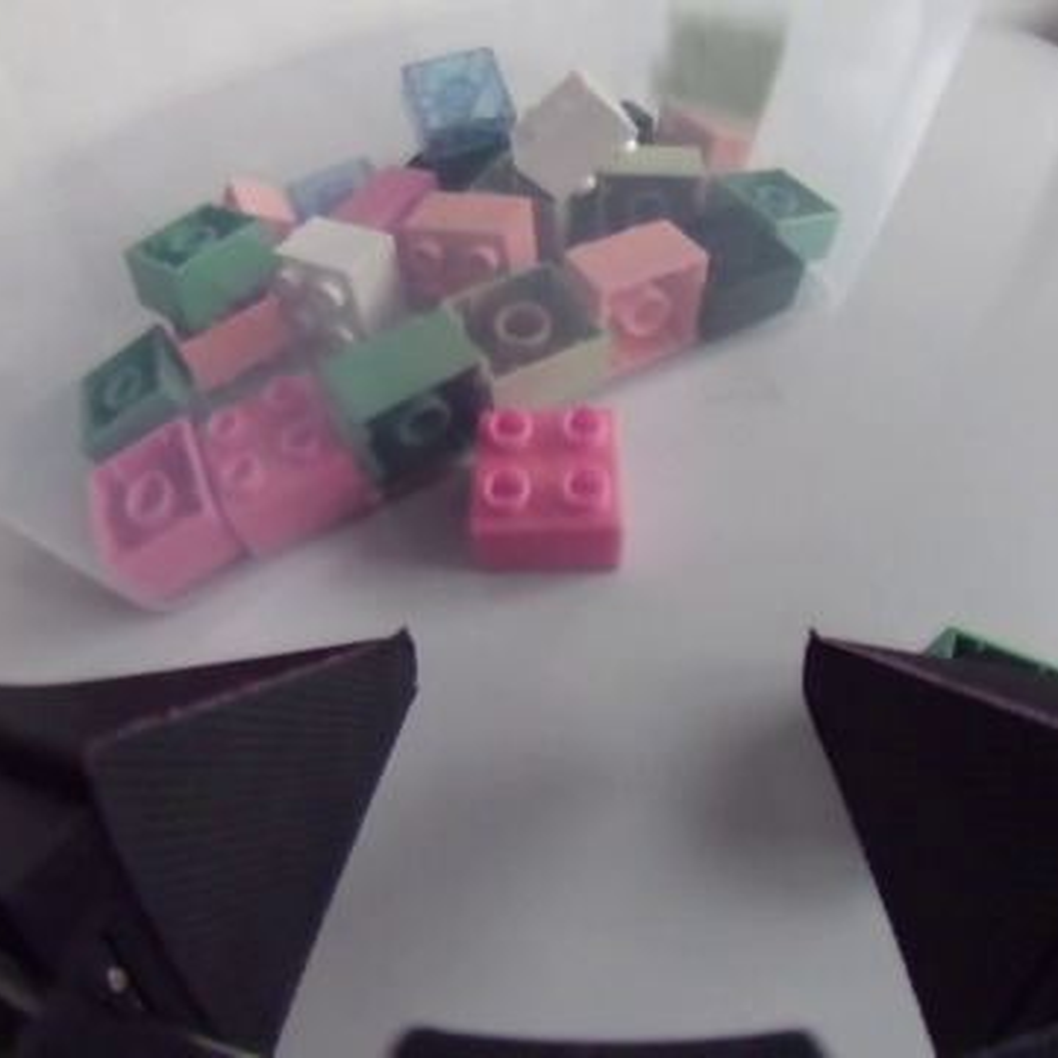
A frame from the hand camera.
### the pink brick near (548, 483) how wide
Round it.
about 1 in

